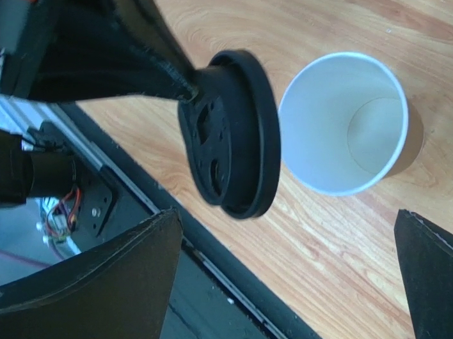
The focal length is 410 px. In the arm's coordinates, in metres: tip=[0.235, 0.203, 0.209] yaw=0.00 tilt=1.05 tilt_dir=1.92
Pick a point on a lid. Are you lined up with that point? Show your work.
Lid: at (235, 136)
Spot straight below the gripper: (420, 211)
Error right in the picture ≈ -0.036 m
Error up in the picture ≈ 0.036 m
Picture right, in the arm's axes = (cos(yaw), sin(yaw)) = (cos(0.00), sin(0.00)) = (1.000, 0.000)
Picture up, in the arm's axes = (-sin(yaw), cos(yaw)) = (0.000, 1.000)
Move = error right × picture right + error up × picture up = -0.036 × (1.000, 0.000) + 0.036 × (0.000, 1.000) = (-0.036, 0.036) m
Target = tip + move = (0.235, 0.203) + (-0.036, 0.036) = (0.199, 0.239) m
Distance to move = √((-0.036)² + 0.036²) = 0.051 m
Lined up (within 0.02 m)? 0.051 ≥ 0.02, so no
